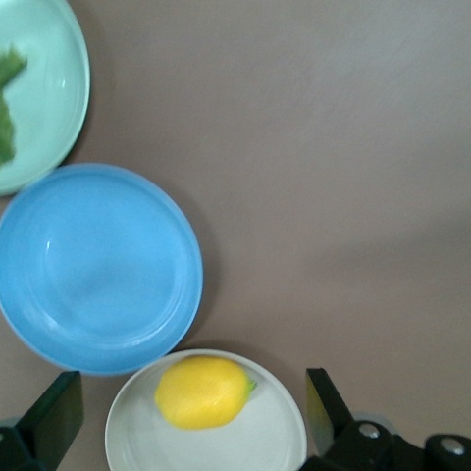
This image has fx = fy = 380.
> camera image wise should i go up or down to be aiming at the mint plate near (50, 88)
up
> side-to-side offset of the mint plate from fingertips
Give it in millimeters.
147mm left
> Determine if the end effector, advanced 100mm along its pointing direction, would still be short of the mint plate.
yes
> What forward advance puts the fingertips level with the lemon? Give it in millimeters.
~162mm
> Is the lemon on the gripper's line, within 50mm?
no
